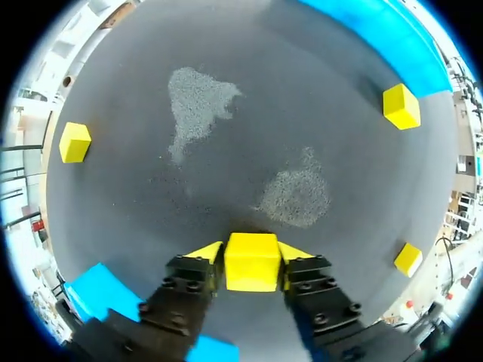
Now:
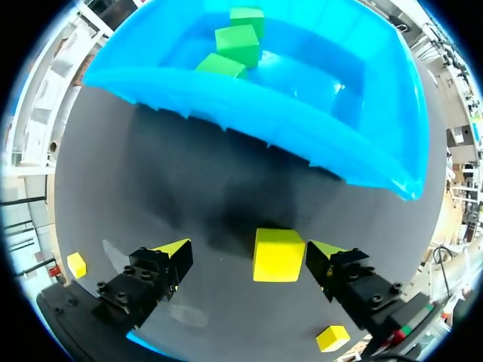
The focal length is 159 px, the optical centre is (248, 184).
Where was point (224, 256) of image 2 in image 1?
[366, 103]
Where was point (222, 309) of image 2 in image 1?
[354, 177]
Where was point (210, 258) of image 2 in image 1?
[355, 100]
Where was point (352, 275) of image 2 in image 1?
on the gripper
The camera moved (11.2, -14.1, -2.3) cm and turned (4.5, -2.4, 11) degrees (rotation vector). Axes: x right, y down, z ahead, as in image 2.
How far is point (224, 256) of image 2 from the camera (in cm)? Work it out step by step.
In image 1: (366, 103)
Lens distortion: too large to triangulate
Depth ~ 12.1 cm
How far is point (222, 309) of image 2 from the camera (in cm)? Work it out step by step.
In image 1: (354, 177)
Lens distortion: too large to triangulate
Depth ~ 12.3 cm
